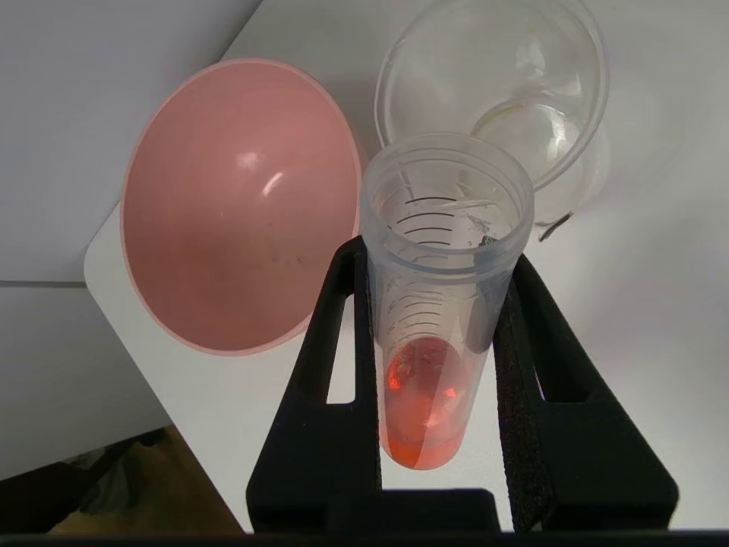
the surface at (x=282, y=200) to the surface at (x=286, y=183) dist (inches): 0.4
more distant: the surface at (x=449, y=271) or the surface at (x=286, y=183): surface at (x=286, y=183)
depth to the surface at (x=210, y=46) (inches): 13.3
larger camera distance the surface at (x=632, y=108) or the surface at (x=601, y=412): surface at (x=632, y=108)
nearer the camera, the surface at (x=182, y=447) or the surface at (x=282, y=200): surface at (x=282, y=200)
